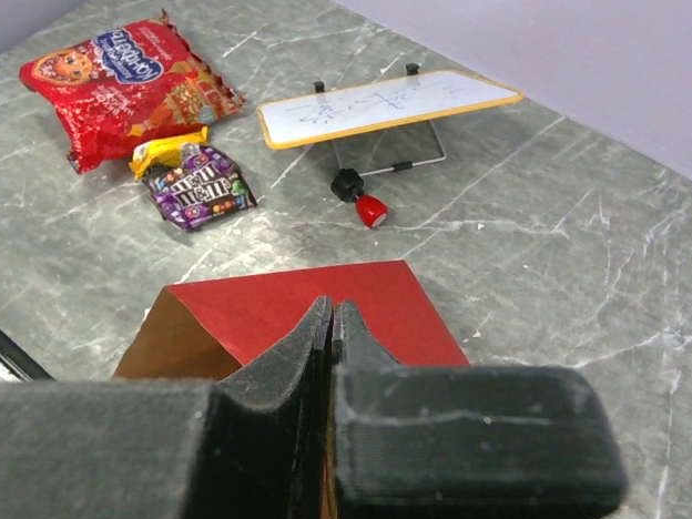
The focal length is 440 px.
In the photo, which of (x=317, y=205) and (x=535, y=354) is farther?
(x=317, y=205)

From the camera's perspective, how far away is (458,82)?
0.575 meters

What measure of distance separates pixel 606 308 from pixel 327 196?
37.6 centimetres

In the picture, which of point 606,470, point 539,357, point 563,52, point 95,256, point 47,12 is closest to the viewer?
point 606,470

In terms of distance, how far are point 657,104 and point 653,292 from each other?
255mm

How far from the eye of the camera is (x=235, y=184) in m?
0.558

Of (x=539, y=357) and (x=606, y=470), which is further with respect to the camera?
(x=539, y=357)

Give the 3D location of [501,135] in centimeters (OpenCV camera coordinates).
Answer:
(23.1, -18.3, 63.7)

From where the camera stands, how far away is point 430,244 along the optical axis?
0.557 metres

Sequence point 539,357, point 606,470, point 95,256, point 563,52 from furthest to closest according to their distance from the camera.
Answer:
point 563,52, point 95,256, point 539,357, point 606,470

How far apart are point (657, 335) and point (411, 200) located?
340mm

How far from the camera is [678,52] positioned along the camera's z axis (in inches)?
20.22

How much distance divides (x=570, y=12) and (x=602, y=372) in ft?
1.493

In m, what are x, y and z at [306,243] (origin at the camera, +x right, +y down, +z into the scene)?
(-0.050, -0.021, 0.553)

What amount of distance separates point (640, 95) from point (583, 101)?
0.074 meters

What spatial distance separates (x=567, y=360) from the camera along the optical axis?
0.496m

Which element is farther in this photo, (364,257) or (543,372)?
(364,257)

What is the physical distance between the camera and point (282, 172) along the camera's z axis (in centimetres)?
59.9

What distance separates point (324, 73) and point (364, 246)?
1.020 feet

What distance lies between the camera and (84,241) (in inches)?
21.55

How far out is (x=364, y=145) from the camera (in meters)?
0.622

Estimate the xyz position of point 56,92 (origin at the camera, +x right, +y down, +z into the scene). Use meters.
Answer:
(-0.363, -0.209, 0.543)

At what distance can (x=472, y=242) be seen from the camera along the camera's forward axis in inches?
22.05
